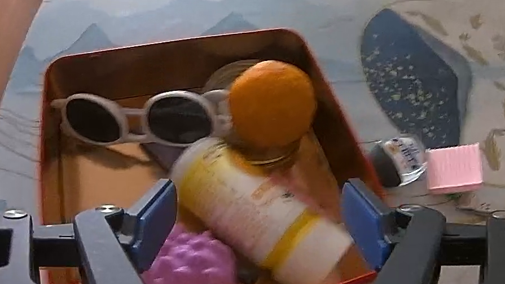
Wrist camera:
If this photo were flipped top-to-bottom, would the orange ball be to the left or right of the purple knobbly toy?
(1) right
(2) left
1
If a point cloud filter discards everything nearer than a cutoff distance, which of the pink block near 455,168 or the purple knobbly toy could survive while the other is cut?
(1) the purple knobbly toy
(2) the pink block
2
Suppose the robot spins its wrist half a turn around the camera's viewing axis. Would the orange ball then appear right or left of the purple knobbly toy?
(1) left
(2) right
1
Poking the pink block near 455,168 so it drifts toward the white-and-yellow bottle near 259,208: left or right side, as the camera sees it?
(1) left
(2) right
2
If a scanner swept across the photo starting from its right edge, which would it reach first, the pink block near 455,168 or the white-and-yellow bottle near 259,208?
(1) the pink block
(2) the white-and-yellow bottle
1
